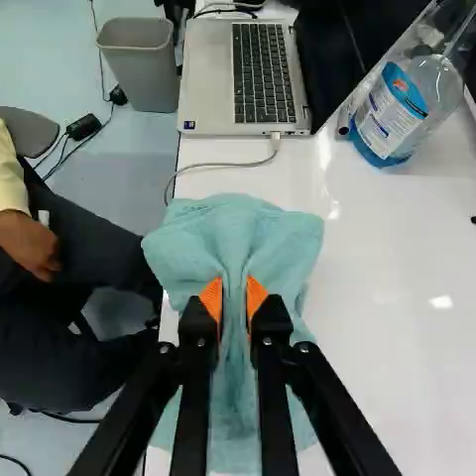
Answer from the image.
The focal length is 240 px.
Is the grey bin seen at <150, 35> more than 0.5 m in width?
No
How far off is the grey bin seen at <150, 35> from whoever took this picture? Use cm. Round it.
About 122 cm
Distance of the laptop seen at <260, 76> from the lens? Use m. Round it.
About 0.43 m
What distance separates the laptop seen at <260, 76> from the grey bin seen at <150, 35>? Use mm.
About 1222 mm
